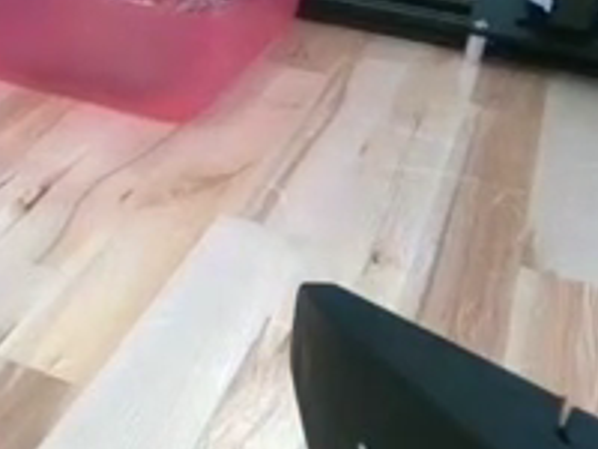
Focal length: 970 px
- The spot at pixel 342,211 or the spot at pixel 438,423, which one's closer?
- The spot at pixel 438,423.
- The spot at pixel 264,306 or the spot at pixel 435,142, which one's closer?
- The spot at pixel 264,306.
- What's the straight distance from the spot at pixel 264,306 over to the spot at pixel 542,297?
- 0.124 m.
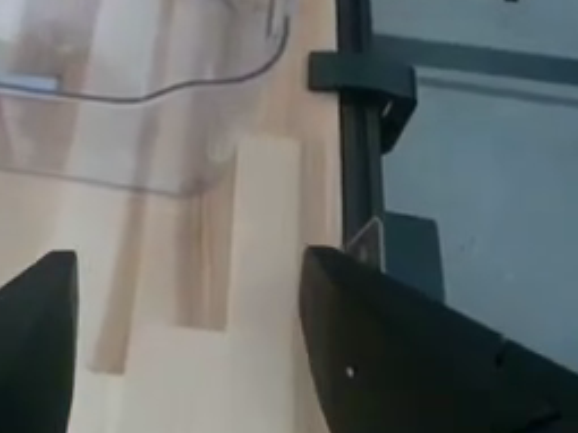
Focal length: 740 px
- The spot at pixel 531,19 or the spot at pixel 329,89, which one's closer?
- The spot at pixel 329,89.
- The spot at pixel 445,209 or the spot at pixel 75,406, which one's closer?
- The spot at pixel 75,406.
- What's the straight distance from the spot at pixel 372,200 over to the spot at pixel 75,406?
- 0.180 m.
